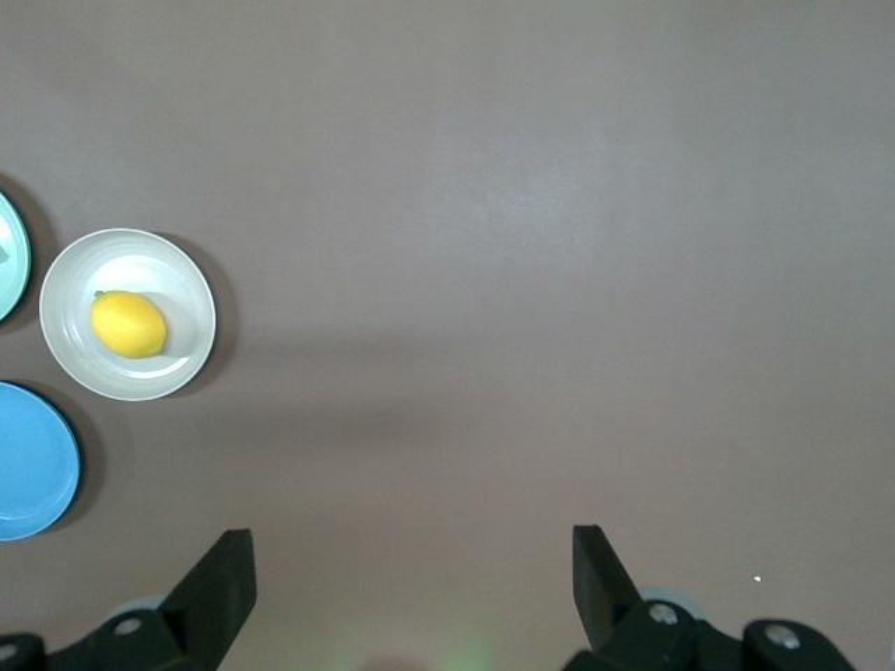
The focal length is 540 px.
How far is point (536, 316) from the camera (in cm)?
64.9
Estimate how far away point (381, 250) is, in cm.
63.6
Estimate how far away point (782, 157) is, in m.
0.628
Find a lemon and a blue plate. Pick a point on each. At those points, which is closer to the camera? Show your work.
Lemon: at (126, 322), depth ≈ 57.7 cm
Blue plate: at (38, 446), depth ≈ 65.2 cm
Compare the depths: 57.7 < 65.2
Closer: lemon
